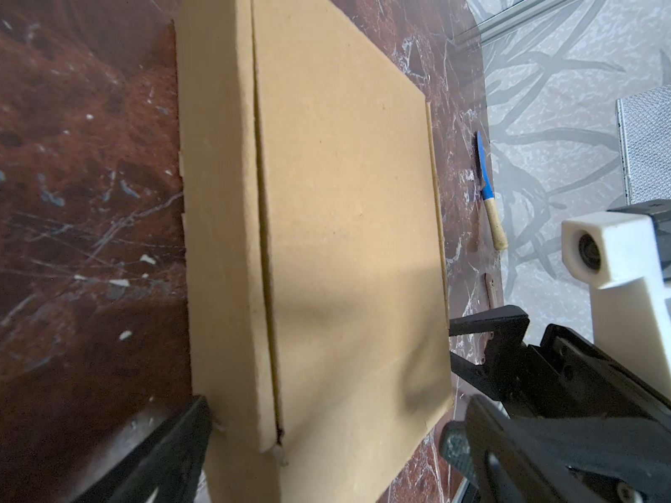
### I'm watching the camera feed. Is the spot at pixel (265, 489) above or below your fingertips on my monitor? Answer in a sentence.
In the picture, the spot at pixel (265, 489) is below the fingertips.

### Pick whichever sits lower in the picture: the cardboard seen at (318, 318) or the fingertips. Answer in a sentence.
In the picture, the fingertips appear lower than the cardboard seen at (318, 318).

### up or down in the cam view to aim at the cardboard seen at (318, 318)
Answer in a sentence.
Shift up, then it points at the cardboard.

